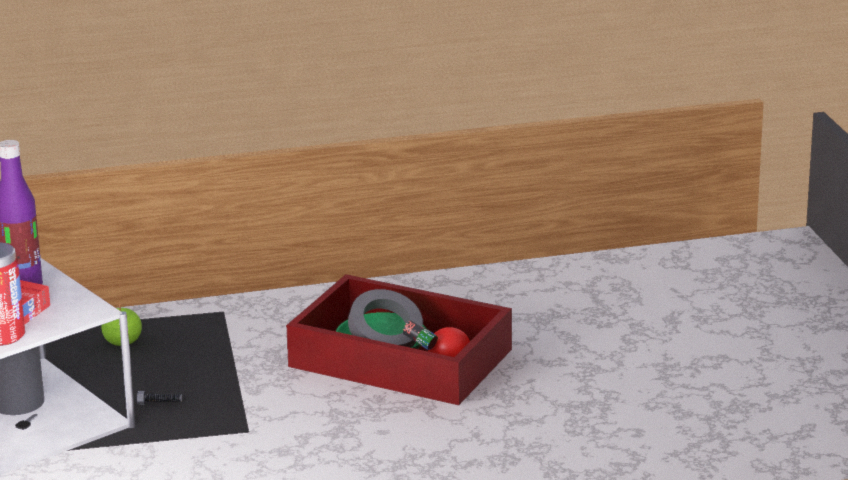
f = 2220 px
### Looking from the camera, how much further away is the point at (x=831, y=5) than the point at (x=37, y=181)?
around 12.1 feet

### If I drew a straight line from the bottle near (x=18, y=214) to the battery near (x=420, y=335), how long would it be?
around 2.1 feet

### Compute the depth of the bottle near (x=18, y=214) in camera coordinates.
around 10.8 feet

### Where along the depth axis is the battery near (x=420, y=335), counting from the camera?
around 11.3 feet

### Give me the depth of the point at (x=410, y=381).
around 11.3 feet

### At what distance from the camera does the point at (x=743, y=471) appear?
around 10.6 feet

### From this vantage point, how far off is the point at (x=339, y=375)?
around 11.5 feet

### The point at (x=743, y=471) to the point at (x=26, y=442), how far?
around 3.5 feet

